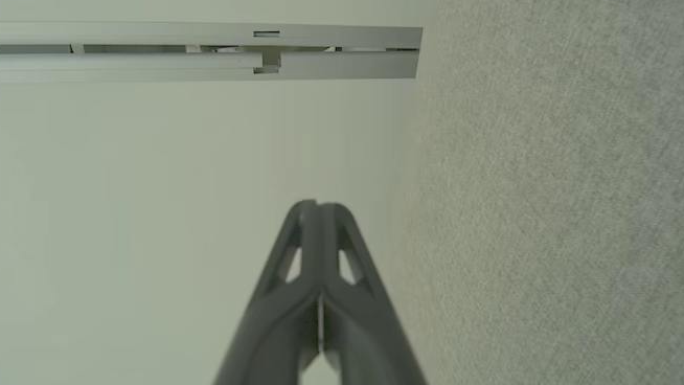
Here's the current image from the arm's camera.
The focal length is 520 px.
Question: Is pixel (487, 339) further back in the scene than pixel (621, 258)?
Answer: Yes.

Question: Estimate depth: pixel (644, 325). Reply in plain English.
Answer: Somewhere near 0.186 meters.

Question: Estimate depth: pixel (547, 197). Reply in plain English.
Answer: Maybe 0.243 meters.

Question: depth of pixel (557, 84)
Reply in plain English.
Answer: Estimated at 0.233 meters.

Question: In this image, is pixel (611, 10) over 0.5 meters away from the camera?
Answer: No.

